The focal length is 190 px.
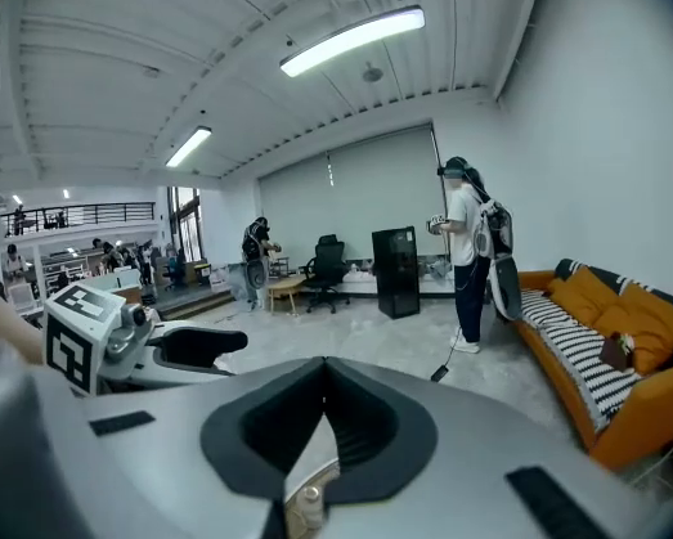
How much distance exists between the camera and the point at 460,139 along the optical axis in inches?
87.53

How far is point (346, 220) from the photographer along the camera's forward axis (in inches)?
132.74

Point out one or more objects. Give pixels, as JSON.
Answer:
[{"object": "small container", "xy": [305, 497]}]

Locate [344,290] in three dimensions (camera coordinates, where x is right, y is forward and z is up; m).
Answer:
(0.140, 3.470, -0.370)

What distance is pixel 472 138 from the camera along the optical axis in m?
2.137

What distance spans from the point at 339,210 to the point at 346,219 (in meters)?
0.220

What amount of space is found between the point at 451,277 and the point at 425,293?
459 mm

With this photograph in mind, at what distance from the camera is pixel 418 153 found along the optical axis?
2.670 meters

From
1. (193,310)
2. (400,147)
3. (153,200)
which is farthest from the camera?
(153,200)

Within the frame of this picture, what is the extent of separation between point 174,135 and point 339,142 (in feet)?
8.740

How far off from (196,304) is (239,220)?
2.154 m

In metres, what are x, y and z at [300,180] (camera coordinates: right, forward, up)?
(-0.702, 3.588, 1.763)

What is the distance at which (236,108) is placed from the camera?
6.357 ft

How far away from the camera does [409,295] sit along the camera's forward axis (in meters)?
2.343

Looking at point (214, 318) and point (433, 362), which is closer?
point (433, 362)

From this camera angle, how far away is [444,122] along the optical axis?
223.8 cm

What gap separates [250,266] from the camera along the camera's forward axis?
3.071 metres
